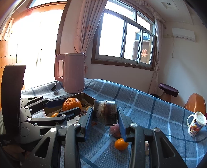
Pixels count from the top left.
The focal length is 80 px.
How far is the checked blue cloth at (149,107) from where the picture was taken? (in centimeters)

33.9 centimeters

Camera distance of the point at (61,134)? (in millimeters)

64 millimeters

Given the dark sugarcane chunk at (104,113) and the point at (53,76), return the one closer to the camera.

the dark sugarcane chunk at (104,113)

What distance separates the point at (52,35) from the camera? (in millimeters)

769 millimeters

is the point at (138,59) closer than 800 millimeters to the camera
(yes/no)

no

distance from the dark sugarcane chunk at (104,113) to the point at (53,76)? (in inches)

48.1 inches

